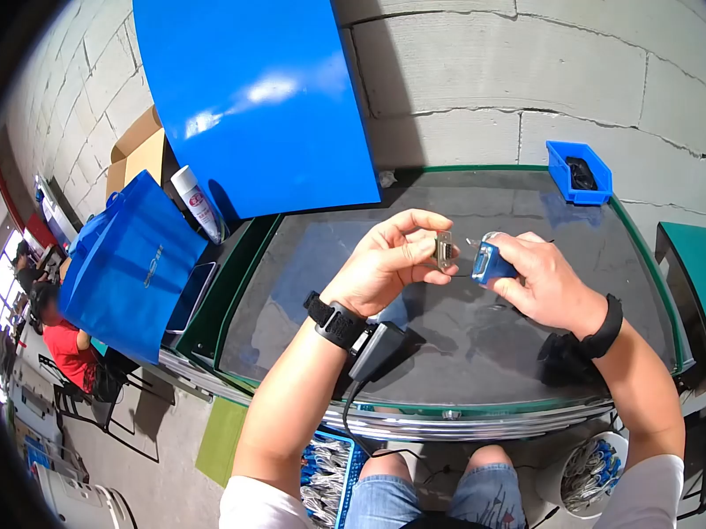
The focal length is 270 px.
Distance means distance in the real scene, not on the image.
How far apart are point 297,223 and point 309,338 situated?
13.13 inches

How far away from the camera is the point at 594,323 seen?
0.163 metres

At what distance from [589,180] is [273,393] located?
0.621m

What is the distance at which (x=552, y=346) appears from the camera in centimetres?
21.2

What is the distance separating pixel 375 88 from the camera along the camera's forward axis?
1.457 ft

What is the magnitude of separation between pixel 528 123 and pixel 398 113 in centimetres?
26.6

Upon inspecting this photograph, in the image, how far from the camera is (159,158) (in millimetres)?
517

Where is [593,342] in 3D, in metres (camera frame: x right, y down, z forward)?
(0.213, 0.072, 0.163)

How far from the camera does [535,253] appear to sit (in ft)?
0.637

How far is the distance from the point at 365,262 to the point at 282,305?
0.693ft

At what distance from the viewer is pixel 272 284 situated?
1.442 ft

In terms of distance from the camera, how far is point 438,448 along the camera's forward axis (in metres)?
0.846

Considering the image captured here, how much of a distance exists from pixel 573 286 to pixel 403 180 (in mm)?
420

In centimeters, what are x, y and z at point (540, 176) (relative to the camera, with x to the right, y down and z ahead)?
(38.8, -19.0, 44.8)

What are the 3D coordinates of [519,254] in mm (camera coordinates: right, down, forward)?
(142, -9, 201)

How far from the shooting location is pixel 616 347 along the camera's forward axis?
0.487ft

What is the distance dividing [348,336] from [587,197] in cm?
46.6

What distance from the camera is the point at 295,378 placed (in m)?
0.243
